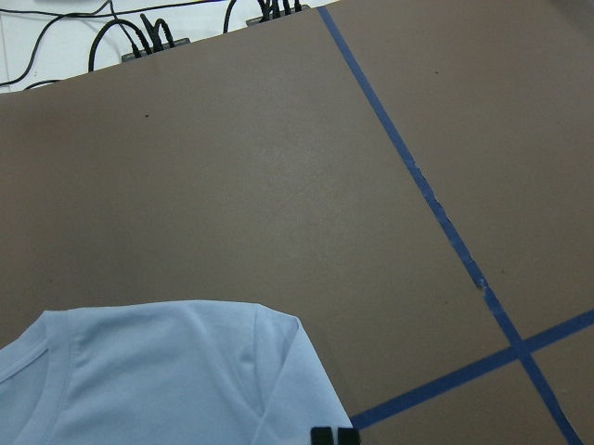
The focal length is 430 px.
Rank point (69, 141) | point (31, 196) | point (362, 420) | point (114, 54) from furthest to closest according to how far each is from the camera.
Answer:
point (114, 54), point (69, 141), point (31, 196), point (362, 420)

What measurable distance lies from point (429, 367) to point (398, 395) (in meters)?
0.03

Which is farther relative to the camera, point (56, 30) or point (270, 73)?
point (56, 30)

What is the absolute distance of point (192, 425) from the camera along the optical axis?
302 millimetres

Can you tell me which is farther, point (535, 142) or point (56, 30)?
point (56, 30)

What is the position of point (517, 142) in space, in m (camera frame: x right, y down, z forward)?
(0.205, -0.074, 0.402)

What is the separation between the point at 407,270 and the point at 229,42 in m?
0.31

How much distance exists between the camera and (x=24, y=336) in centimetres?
33.2

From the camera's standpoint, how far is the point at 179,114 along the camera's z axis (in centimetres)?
42.2

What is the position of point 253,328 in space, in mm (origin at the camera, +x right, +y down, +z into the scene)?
(-34, 83, 329)

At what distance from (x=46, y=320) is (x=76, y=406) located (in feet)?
0.24

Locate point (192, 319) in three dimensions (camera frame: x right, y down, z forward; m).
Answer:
(-0.082, 0.077, 0.335)

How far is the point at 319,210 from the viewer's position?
375mm

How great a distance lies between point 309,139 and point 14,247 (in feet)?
0.90

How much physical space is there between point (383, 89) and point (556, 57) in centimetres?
18.9

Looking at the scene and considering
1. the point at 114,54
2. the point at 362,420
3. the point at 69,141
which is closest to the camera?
the point at 362,420

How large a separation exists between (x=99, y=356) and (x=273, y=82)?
0.30 metres

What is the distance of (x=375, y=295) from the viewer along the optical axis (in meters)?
0.34

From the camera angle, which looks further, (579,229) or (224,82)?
(224,82)

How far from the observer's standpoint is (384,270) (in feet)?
1.15

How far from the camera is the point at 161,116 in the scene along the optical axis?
42.2cm

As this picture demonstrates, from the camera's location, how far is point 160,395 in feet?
1.02

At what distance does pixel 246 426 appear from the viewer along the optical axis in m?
0.30
